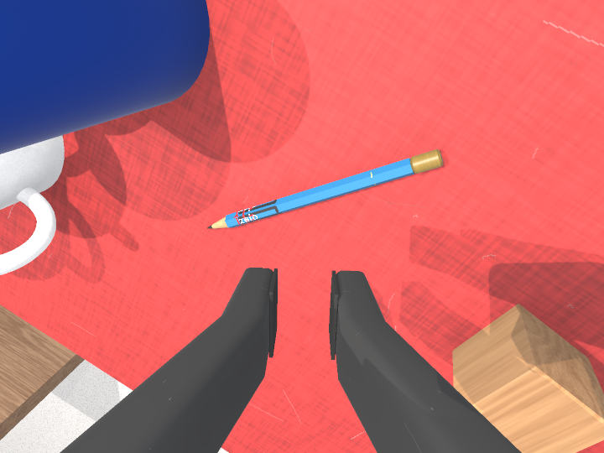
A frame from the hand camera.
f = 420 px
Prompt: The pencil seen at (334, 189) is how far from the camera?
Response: 0.210 m.

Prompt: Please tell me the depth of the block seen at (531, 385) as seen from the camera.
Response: 0.180 m.

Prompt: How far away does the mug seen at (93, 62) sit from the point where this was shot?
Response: 0.138 m.

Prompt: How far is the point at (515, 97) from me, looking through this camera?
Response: 0.177 m.

